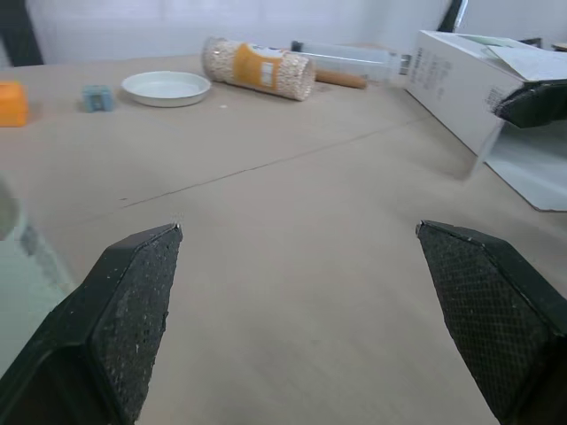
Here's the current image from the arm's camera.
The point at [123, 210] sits 24.3cm from the camera.
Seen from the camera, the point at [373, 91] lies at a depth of 52.4cm.
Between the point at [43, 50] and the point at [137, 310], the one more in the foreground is the point at [137, 310].
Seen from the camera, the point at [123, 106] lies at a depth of 39.0cm.
